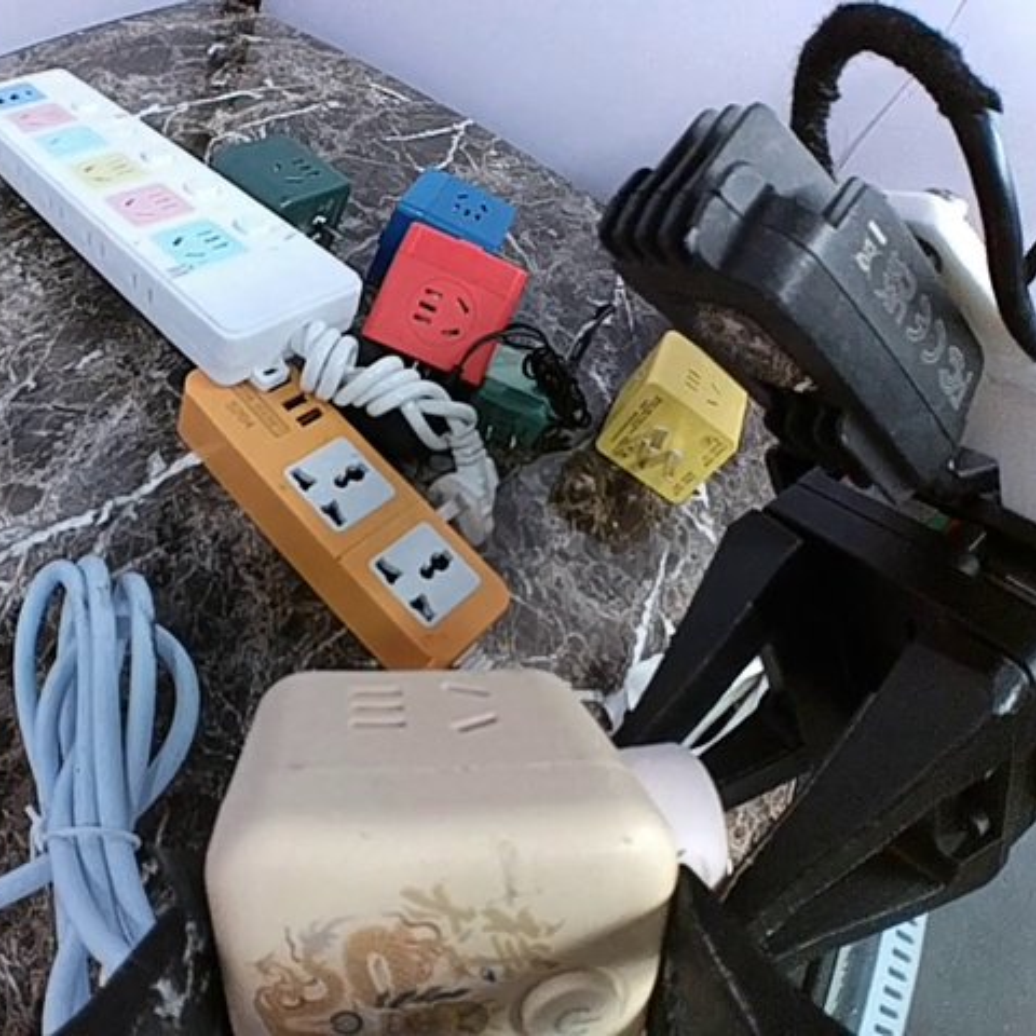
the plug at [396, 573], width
about 5.4 centimeters
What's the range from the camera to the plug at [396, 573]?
about 28.0 centimeters
